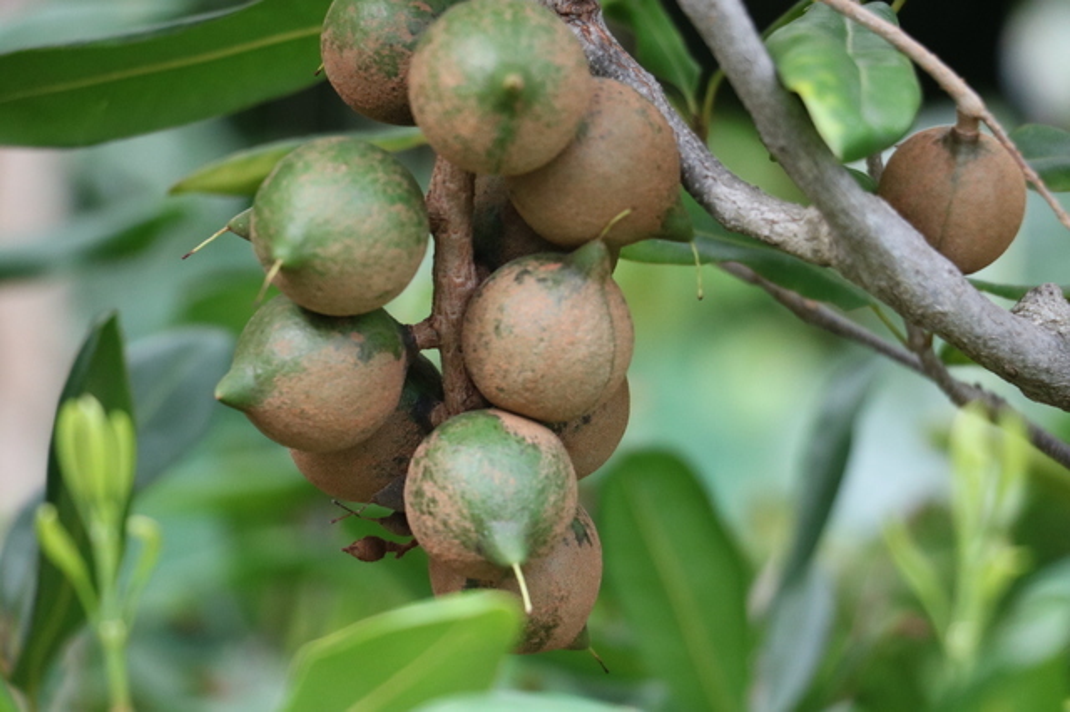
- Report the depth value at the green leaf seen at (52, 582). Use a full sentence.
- From the lens, the green leaf seen at (52, 582) is about 418 mm away.
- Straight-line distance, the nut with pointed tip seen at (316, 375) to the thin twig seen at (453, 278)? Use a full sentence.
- The estimated distance from the thin twig seen at (453, 278) to the nut with pointed tip seen at (316, 375) is 33 mm.
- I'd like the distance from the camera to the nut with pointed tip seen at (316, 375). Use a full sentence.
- From where the picture was taken, the nut with pointed tip seen at (316, 375) is about 318 mm away.
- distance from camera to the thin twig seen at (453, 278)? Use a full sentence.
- From the lens, the thin twig seen at (453, 278) is about 333 mm away.
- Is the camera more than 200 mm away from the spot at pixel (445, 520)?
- Yes
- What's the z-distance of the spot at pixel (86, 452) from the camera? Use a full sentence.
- In this image, the depth of the spot at pixel (86, 452) is roughly 300 mm.
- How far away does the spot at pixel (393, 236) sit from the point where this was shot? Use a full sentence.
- The range from the camera to the spot at pixel (393, 236) is 316 mm.
